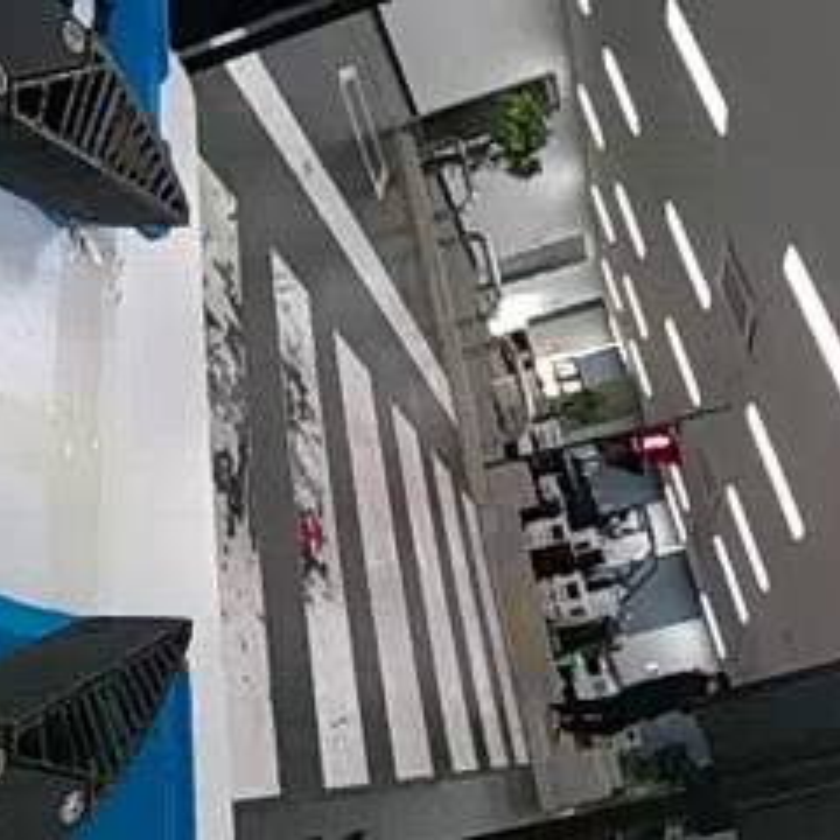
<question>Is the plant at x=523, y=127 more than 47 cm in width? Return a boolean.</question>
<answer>True</answer>
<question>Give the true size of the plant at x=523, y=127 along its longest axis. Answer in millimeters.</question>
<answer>968 mm.</answer>
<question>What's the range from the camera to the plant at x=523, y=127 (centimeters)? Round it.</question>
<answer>852 cm.</answer>
